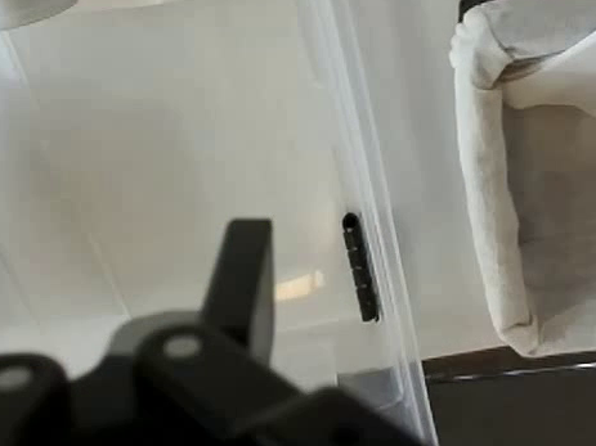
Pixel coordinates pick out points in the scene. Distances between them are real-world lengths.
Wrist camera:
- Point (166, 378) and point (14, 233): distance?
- about 0.442 metres
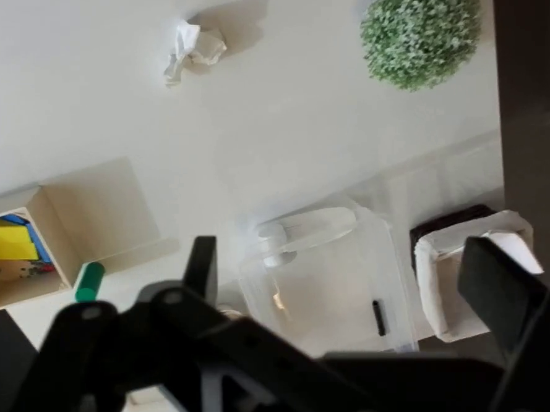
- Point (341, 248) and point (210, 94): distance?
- about 0.300 metres
